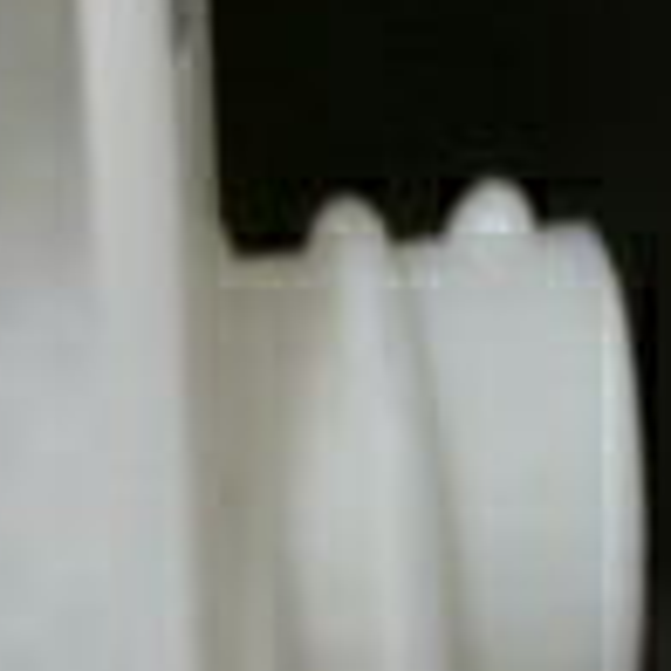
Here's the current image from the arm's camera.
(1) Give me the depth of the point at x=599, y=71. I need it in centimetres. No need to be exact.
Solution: Approximately 10 cm.
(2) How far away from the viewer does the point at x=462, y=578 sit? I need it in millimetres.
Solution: 65 mm.
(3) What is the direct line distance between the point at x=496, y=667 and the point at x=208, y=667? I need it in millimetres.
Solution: 18 mm
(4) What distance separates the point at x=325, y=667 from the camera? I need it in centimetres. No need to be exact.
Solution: That's 6 cm.
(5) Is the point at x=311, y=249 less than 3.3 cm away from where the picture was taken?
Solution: nope
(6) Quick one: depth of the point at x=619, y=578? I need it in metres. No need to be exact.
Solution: Estimated at 0.07 m.
